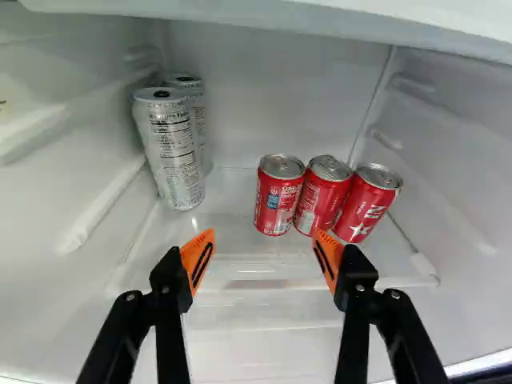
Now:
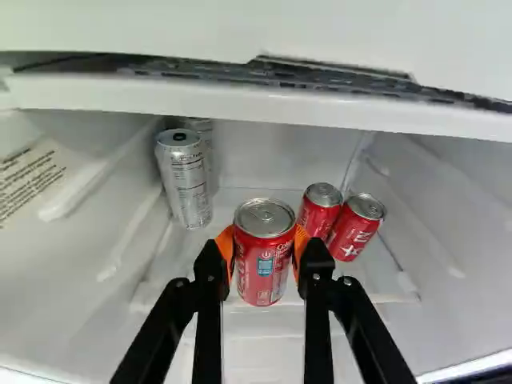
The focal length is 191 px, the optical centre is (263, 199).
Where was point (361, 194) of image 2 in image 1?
[371, 165]
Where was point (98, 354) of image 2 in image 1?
[59, 345]
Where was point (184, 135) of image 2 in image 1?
[167, 93]
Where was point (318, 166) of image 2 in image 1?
[321, 142]
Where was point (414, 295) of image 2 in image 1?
[433, 278]
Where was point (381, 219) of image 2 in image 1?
[396, 189]
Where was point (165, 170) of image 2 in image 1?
[144, 132]
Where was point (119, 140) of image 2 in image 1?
[84, 88]
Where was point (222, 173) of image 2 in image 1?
[216, 150]
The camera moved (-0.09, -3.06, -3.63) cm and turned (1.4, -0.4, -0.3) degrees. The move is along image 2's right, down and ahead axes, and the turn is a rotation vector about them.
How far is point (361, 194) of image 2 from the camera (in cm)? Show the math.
Same point in image 1: (371, 165)
Lens distortion: small
Corrected for the turn = (371, 165) rotated by (-1.4, 0.4, 0.3) degrees = (372, 170)
Disparity in y = 170 - 194 = -24 px
Pixels from centre = 170 - 199 = -29 px
Depth = (focal length × move down - pixels from centre × move ahead) / disparity = (191 × (-3.06) - (-29) × (-3.63)) / (-24) = (-584.46 - 105.27) / (-24) = -689.73 / (-24) = 28.7 cm
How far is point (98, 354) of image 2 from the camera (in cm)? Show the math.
Same point in image 1: (59, 345)
Lens distortion: too large to triangulate
Depth by eye ≈ 17.6 cm
